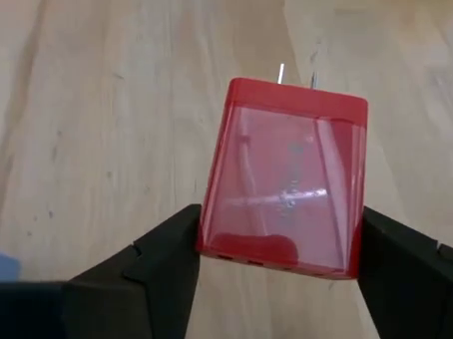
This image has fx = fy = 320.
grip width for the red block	1.7 inches
